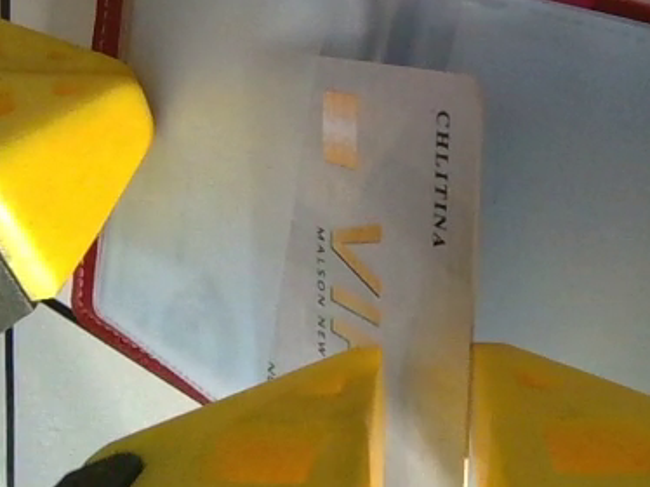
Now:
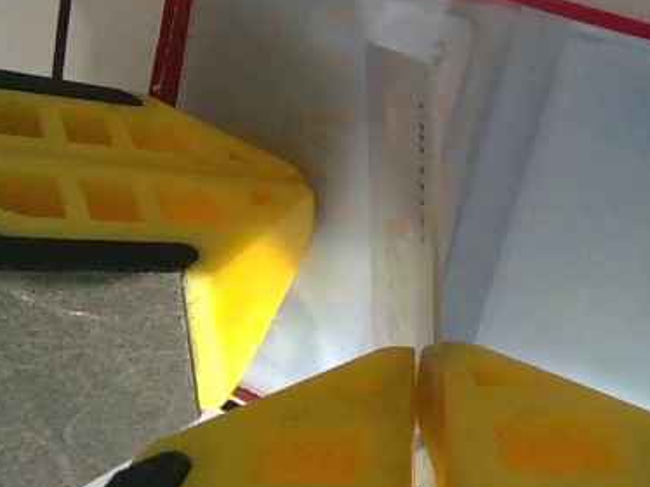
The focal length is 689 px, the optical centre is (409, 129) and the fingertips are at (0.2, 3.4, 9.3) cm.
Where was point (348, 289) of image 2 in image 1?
[262, 264]
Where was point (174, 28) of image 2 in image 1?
[109, 5]
